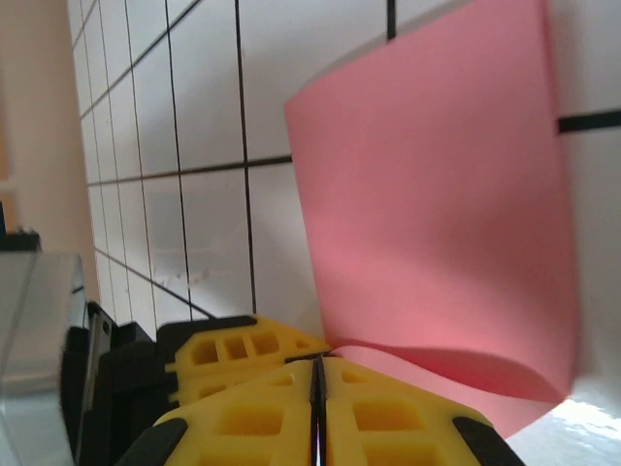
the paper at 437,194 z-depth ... 4.6 inches
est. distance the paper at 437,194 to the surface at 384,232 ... 1.0 inches
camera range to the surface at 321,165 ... 6.2 inches
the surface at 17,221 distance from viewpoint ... 23.0 inches
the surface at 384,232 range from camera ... 5.3 inches
